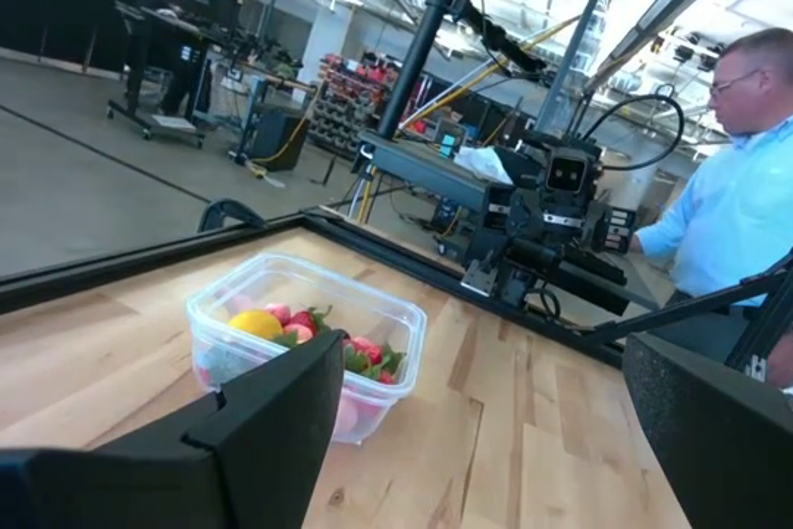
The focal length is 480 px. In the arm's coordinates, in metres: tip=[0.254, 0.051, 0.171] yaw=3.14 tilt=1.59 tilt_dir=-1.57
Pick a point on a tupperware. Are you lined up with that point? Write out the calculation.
Tupperware: at (218, 341)
Where the gripper would land if lowered vertically: below the picture
Error right in the picture ≈ -0.115 m
Error up in the picture ≈ 0.190 m
Picture right, in the arm's axes = (cos(yaw), sin(yaw)) = (cos(3.14), sin(3.14)) = (-1.000, 0.002)
Picture up, in the arm's axes = (-sin(yaw), cos(yaw)) = (-0.002, -1.000)
Move = error right * picture right + error up * picture up = -0.115 * (-1.000, 0.002) + 0.190 * (-0.002, -1.000) = (0.115, -0.190) m
New position = tip + move = (0.254, 0.051) + (0.115, -0.190) = (0.369, -0.139) m
Length of the move = sqrt(0.115^2 + (-0.190)^2) = 0.222 m
Lined up (within 0.02 m)? 0.222 >= 0.02, so no
